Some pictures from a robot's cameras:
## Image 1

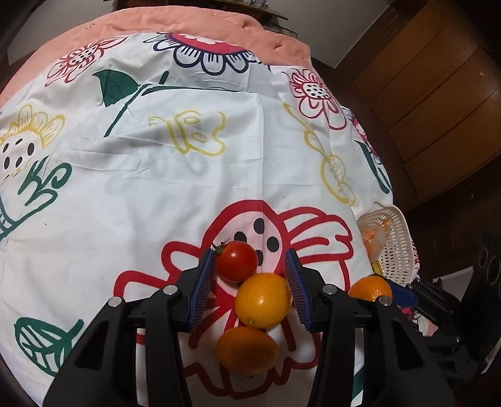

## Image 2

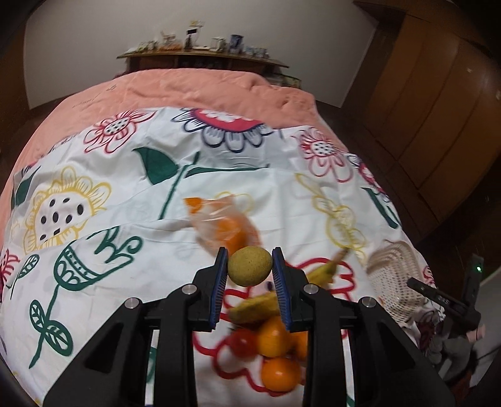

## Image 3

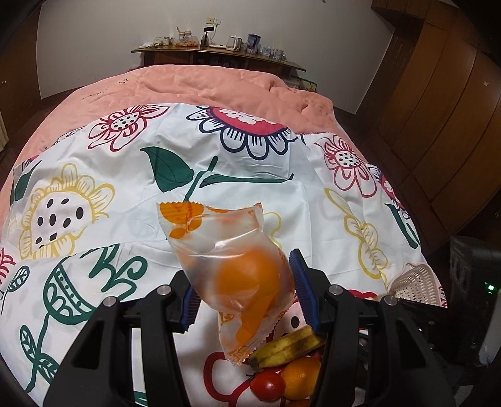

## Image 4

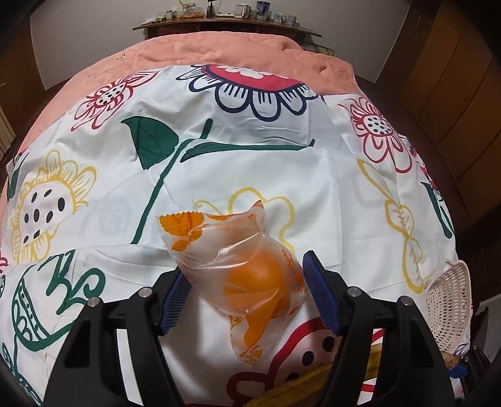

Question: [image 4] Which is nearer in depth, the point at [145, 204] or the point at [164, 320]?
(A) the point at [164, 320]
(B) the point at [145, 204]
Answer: (A)

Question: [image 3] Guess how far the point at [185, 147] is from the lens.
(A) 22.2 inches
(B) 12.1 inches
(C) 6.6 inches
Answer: (B)

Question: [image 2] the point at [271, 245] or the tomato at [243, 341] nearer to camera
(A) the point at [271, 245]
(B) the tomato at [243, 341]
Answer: (B)

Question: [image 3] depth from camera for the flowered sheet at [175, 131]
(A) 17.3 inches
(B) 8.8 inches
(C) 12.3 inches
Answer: (C)

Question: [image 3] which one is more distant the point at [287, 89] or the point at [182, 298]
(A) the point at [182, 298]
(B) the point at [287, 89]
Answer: (B)

